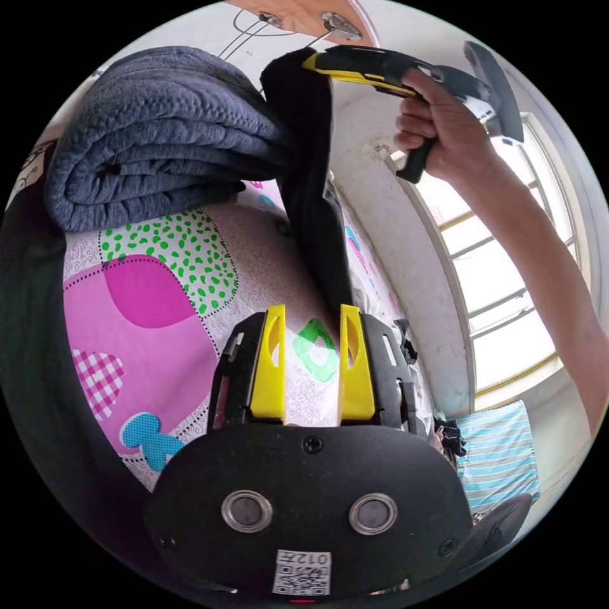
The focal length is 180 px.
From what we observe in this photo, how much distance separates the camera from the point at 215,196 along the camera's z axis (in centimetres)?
17.7

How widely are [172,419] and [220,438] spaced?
92mm

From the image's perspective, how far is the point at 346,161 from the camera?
1.066 m

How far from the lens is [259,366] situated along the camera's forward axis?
7.9 cm

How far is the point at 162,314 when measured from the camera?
0.114 metres

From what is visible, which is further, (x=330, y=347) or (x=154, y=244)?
(x=330, y=347)

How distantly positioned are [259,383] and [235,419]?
0.73 inches

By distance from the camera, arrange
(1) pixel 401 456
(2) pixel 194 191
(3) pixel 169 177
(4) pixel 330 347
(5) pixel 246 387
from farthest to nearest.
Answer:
(4) pixel 330 347
(2) pixel 194 191
(3) pixel 169 177
(5) pixel 246 387
(1) pixel 401 456

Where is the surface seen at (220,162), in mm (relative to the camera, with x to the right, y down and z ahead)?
(-86, -146, 128)

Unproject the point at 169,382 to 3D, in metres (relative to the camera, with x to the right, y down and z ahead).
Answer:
(-0.103, 0.054, 0.102)

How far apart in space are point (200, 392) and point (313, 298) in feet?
0.694

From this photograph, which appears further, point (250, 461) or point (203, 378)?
point (203, 378)

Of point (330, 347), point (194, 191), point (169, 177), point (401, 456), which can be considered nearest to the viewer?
point (401, 456)

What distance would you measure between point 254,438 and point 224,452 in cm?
1.1

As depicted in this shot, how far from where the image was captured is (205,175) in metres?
0.139

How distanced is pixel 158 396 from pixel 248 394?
0.091 metres

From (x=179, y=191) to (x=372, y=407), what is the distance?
0.766ft

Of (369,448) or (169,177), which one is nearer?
(369,448)

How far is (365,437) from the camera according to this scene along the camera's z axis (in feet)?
0.154

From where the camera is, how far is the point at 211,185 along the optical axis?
16.6cm

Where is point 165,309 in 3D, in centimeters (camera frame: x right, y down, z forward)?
(-11.5, 0.0, 11.8)

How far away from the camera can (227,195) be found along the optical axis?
0.195m

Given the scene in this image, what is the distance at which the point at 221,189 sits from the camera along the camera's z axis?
181 mm
